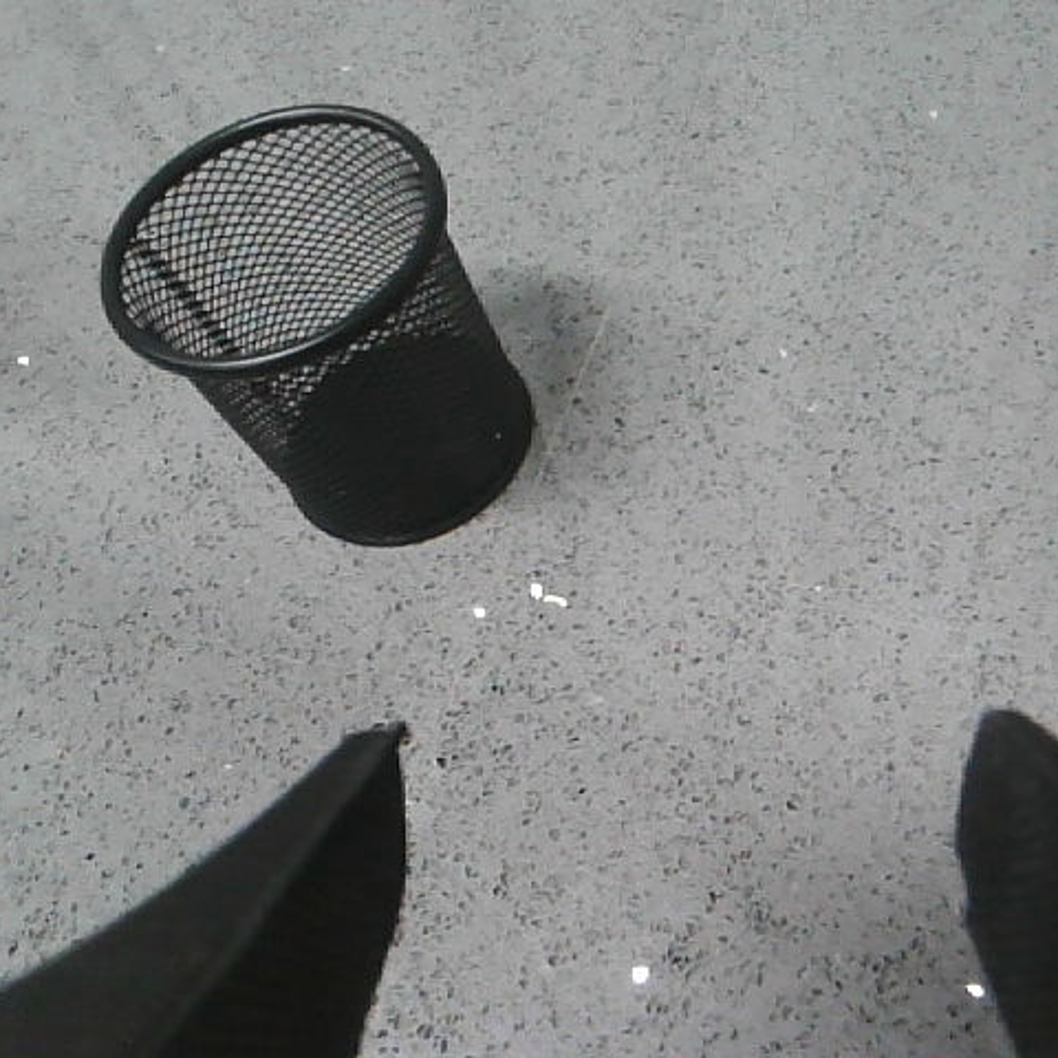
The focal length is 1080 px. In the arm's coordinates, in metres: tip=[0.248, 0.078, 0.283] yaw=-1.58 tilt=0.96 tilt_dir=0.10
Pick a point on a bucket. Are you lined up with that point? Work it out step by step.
Bucket: at (331, 331)
Spot straight below the gripper: (815, 1032)
Error right in the picture ≈ -0.091 m
Error up in the picture ≈ 0.139 m
Picture right, in the arm's axes = (cos(yaw), sin(yaw)) = (cos(-1.58), sin(-1.58)) = (-0.009, -1.000)
Picture up, in the arm's axes = (-sin(yaw), cos(yaw)) = (1.000, -0.009)
Move = error right × picture right + error up × picture up = -0.091 × (-0.009, -1.000) + 0.139 × (1.000, -0.009) = (0.140, 0.090) m
Target = tip + move = (0.248, 0.078) + (0.140, 0.090) = (0.388, 0.168) m
Length of the move = √(0.140² + 0.090²) = 0.166 m
Lined up (within 0.02 m)? 0.166 ≥ 0.02, so no
